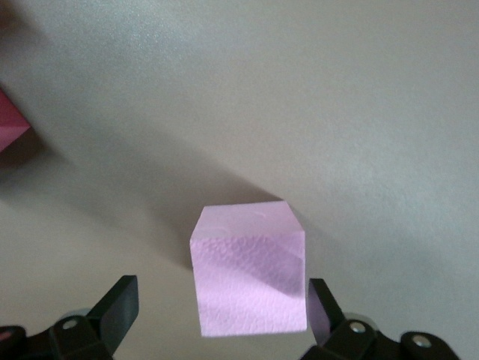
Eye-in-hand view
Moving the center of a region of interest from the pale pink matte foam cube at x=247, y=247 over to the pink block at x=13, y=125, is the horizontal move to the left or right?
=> left
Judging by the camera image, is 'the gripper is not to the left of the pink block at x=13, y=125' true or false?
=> true
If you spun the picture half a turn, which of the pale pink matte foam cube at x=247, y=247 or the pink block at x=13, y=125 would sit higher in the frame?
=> the pale pink matte foam cube
